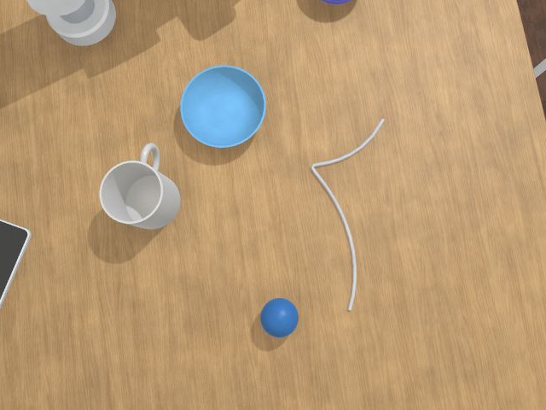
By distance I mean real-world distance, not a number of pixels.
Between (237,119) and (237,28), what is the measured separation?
6.32 inches

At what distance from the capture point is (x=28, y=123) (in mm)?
744

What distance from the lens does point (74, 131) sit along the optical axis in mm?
737

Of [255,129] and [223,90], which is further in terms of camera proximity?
[223,90]

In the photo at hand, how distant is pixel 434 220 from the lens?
26.82 inches

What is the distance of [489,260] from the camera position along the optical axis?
66.8cm

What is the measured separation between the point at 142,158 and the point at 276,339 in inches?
13.19

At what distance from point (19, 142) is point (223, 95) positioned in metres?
0.345

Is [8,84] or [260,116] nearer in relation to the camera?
[260,116]

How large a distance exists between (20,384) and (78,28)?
1.853 feet

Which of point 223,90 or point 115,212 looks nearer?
point 115,212

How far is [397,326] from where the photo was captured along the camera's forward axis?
0.662 metres

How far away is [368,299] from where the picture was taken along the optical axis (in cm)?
67.1

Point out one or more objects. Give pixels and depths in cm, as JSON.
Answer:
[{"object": "mug", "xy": [140, 193], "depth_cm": 71.2}, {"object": "bowl", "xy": [223, 106], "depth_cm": 72.4}]

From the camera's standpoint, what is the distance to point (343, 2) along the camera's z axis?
70.4 centimetres

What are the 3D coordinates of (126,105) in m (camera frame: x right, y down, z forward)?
(-0.242, -0.165, 0.739)

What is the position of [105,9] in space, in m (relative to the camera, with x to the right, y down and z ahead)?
(-0.273, -0.318, 0.727)

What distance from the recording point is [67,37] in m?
0.729
